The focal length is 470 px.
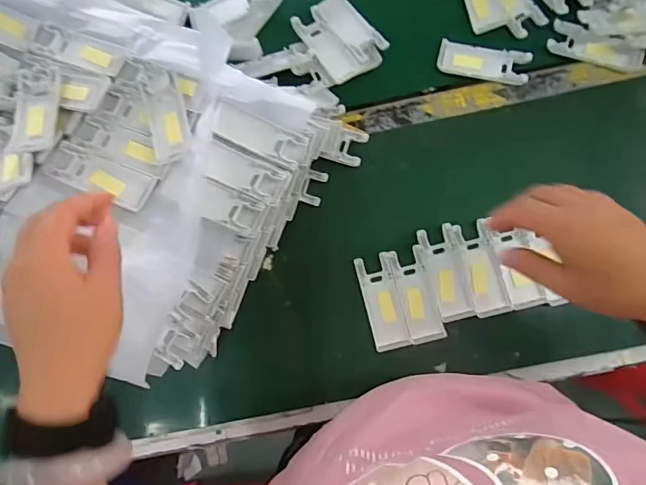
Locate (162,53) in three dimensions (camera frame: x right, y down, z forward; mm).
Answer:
(-177, -209, 520)

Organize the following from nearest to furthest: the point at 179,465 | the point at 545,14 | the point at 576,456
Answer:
the point at 576,456
the point at 545,14
the point at 179,465

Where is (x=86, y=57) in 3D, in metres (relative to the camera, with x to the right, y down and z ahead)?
(-0.261, -0.205, 0.522)

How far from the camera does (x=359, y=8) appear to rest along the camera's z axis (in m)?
0.600

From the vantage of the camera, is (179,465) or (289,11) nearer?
(289,11)

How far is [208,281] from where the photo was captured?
18.28 inches

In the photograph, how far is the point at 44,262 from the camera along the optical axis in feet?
0.951

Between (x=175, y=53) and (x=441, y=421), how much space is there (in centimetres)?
45.8

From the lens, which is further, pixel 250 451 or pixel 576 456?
pixel 250 451

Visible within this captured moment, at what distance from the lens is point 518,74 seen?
570 mm

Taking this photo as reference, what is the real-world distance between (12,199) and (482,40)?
1.824 feet

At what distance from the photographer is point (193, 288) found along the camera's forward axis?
1.496 feet

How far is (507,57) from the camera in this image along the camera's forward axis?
0.573 meters

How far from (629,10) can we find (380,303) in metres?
0.448

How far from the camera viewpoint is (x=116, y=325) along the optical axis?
29.9cm

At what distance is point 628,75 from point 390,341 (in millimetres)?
430

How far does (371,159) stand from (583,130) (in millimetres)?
254

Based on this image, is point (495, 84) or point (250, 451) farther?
point (250, 451)

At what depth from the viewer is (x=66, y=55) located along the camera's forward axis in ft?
1.711

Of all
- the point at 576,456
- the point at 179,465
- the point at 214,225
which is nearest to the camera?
the point at 576,456

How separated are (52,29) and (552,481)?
0.617m

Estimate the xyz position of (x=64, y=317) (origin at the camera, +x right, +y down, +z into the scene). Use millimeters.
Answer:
(-153, 44, 281)

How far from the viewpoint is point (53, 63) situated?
51.3 centimetres
